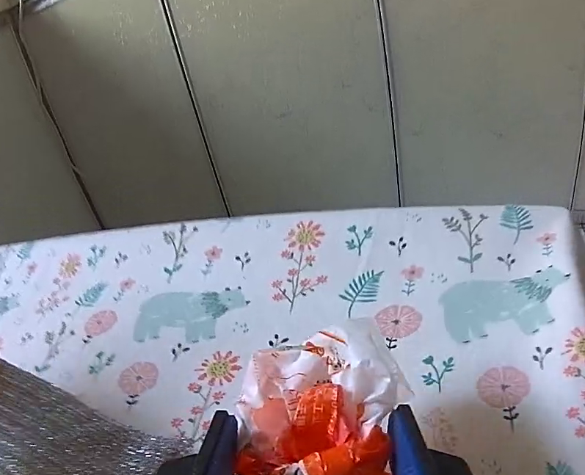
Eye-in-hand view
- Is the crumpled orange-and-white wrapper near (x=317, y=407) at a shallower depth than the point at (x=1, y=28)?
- Yes.
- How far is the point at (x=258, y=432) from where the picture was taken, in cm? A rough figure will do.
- About 11 centimeters.
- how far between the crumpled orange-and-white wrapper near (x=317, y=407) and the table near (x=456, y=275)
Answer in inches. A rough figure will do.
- About 5 inches.
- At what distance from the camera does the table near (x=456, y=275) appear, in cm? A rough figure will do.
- About 22 centimeters.
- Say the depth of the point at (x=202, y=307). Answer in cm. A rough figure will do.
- About 25 centimeters.
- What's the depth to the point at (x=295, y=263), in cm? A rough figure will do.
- About 25 centimeters.
